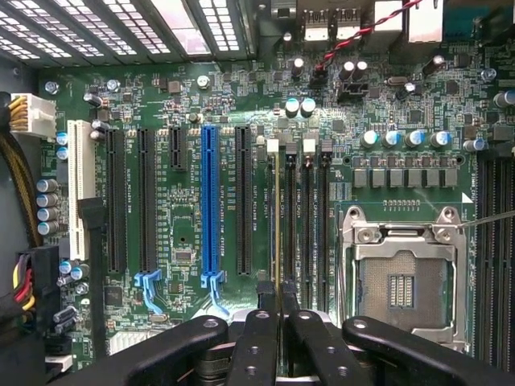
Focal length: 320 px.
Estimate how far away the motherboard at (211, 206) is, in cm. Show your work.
Real span ≈ 26.5 cm
Edges: (55, 212), (477, 197)
Span in the image = √((477 - 55)² + (212 - 197)²) = 422 px
Depth = focal length · real span / span in the image = 320 · 26.5 / 422 = 20.1 cm
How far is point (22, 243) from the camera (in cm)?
20.0
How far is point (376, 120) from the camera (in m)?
0.191
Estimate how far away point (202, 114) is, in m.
0.198
